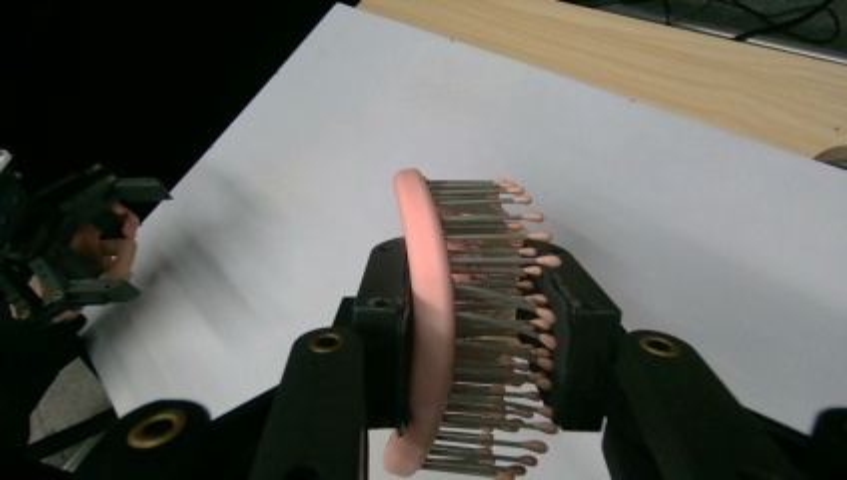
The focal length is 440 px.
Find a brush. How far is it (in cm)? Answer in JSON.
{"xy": [484, 343], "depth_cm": 8.7}
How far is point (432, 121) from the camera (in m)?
0.419
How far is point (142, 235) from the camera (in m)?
0.515
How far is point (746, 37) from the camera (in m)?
1.089
